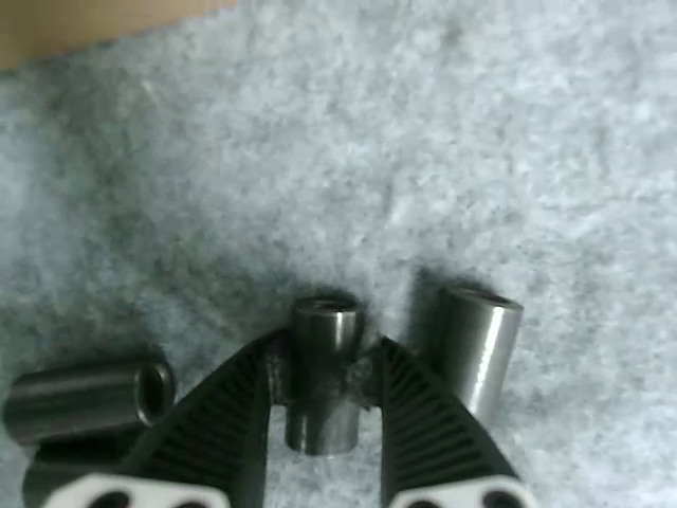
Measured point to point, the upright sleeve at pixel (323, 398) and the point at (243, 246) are 40 mm apart.
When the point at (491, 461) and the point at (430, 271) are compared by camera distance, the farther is the point at (430, 271).
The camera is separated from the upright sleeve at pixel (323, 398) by 104 mm.
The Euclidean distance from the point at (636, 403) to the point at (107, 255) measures 131 mm.
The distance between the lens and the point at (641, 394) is 113 mm.
